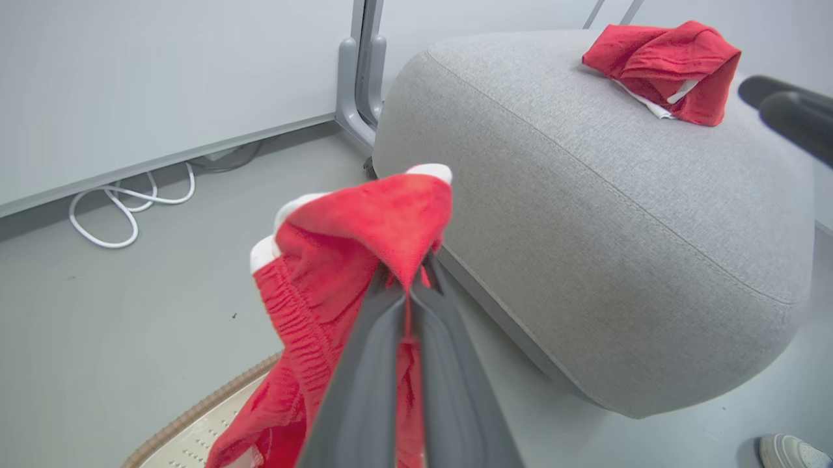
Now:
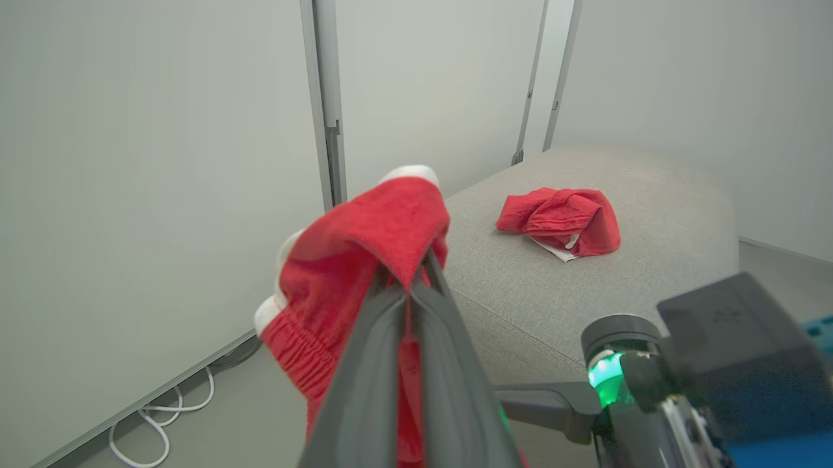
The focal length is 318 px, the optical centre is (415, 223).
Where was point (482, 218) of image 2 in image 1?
[561, 52]
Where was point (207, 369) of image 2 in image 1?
[187, 166]
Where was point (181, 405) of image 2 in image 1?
[155, 195]
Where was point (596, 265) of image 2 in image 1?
[693, 132]
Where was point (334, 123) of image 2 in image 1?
out of view
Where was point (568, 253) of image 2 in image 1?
[665, 110]
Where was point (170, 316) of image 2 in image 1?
[145, 79]
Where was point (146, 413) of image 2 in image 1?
[113, 194]
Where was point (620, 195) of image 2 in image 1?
hidden
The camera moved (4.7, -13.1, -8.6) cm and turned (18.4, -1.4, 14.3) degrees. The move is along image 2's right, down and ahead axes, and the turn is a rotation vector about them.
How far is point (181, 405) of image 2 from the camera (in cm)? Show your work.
Match in image 1: (155, 195)
Lens distortion: too large to triangulate
Depth ≈ 63.4 cm
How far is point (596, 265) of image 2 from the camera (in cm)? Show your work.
Match in image 1: (693, 132)
Lens distortion: too large to triangulate
Depth ≈ 47.3 cm
